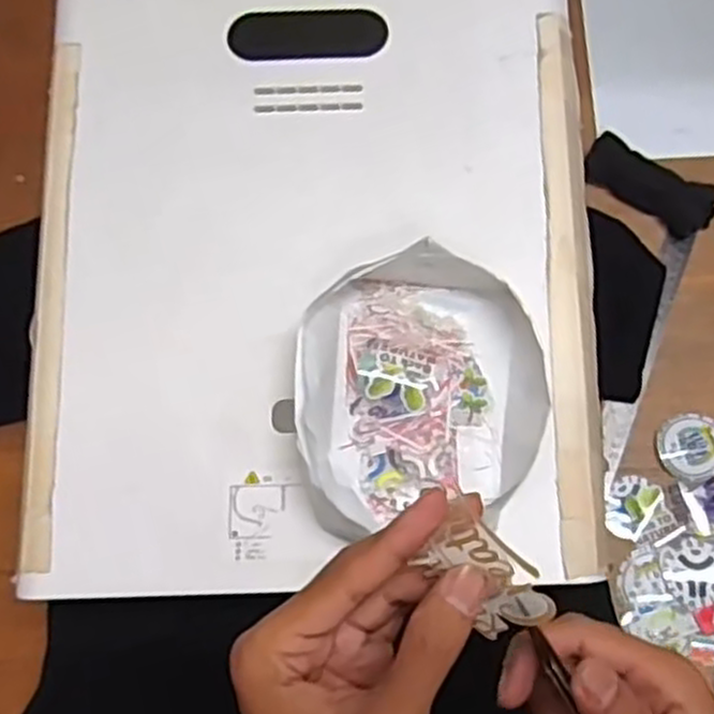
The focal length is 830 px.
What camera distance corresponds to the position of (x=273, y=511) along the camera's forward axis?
1.845 ft

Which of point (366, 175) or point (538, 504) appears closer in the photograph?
point (538, 504)

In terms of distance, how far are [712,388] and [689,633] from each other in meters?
0.217

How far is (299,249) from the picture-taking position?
625 mm

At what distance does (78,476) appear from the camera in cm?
58.5

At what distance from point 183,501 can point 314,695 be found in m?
0.296

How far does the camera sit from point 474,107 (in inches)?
25.18

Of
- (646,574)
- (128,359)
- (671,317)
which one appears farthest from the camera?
(671,317)

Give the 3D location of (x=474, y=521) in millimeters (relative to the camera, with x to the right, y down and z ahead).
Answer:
(44, 61, 300)

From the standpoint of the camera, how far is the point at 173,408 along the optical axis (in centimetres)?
59.0

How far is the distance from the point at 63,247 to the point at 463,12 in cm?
35.3

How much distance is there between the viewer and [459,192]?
2.044 feet

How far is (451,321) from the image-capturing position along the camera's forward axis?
1.919 feet

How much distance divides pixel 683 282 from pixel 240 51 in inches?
17.18

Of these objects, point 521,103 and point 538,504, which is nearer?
point 538,504

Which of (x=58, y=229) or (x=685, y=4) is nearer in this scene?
(x=58, y=229)

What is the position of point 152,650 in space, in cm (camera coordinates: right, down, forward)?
(-17.4, 25.2, 70.3)

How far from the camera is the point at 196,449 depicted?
1.903 feet

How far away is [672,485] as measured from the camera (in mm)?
704

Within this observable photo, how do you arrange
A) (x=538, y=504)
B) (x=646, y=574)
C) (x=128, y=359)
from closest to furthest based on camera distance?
(x=538, y=504) → (x=128, y=359) → (x=646, y=574)

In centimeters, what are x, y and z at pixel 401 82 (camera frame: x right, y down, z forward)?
(3.6, -20.8, 65.3)

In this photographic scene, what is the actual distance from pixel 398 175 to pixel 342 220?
0.054 meters

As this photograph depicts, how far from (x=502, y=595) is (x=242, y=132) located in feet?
1.508
